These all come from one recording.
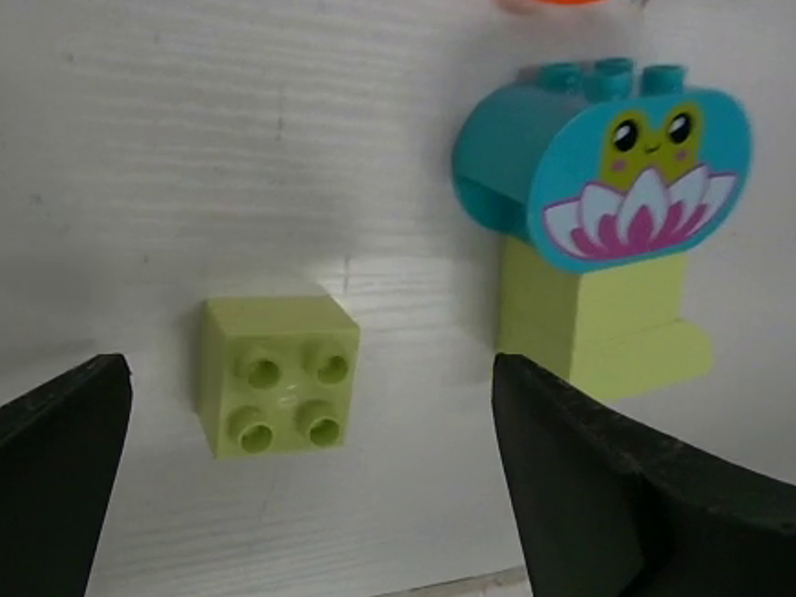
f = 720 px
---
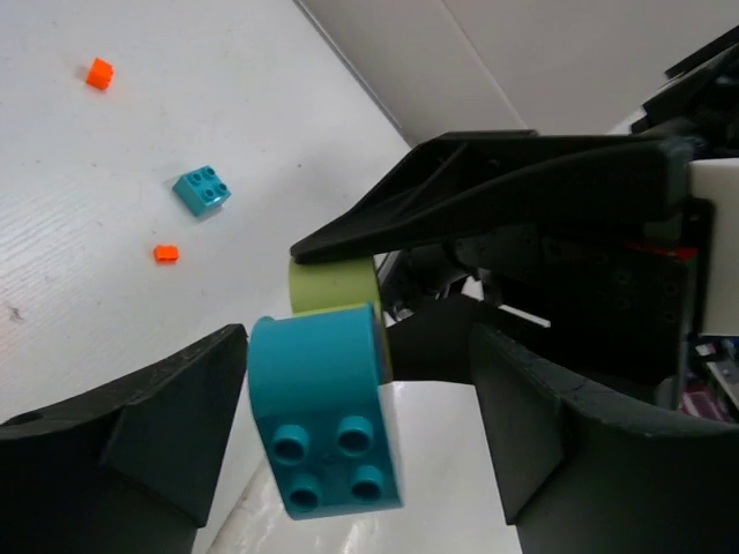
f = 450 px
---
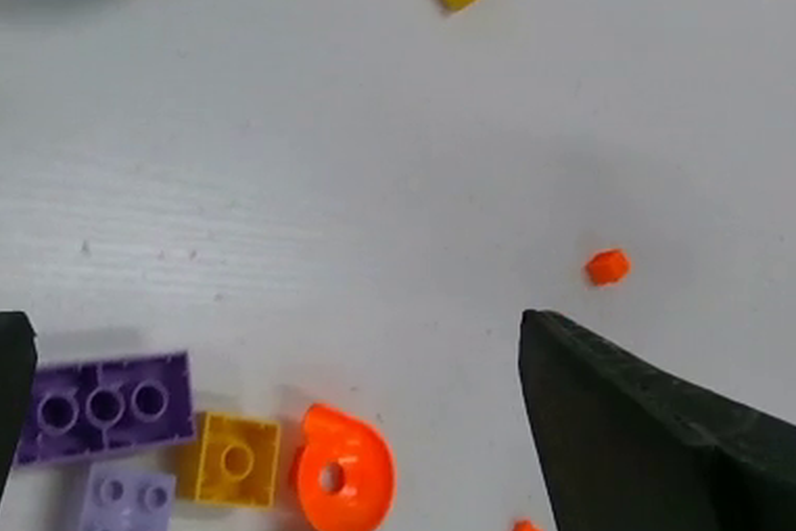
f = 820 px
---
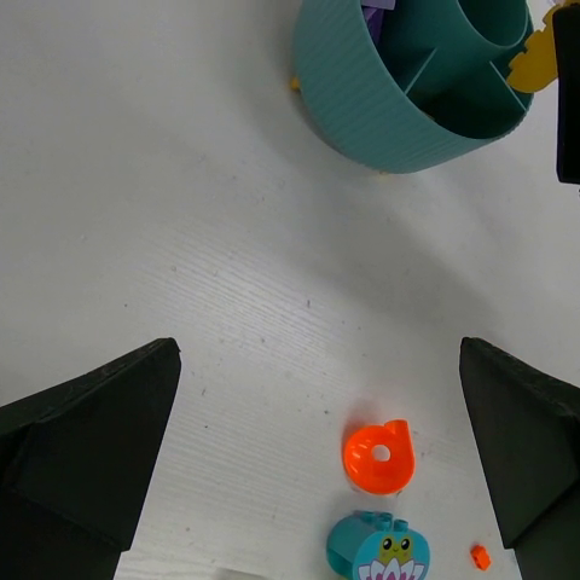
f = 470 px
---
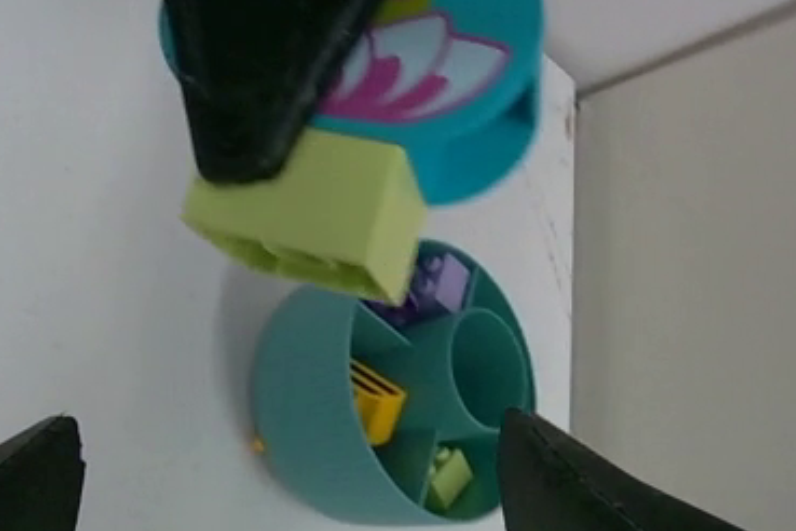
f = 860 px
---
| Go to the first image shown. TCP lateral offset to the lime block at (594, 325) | right 7cm |
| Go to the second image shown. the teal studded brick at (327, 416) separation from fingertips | 4cm |
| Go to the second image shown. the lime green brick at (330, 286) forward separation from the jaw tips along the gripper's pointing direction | 2cm |
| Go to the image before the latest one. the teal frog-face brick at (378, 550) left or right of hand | right |
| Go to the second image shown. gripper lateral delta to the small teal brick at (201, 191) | left 13cm |
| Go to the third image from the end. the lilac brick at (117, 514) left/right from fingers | left 6cm |
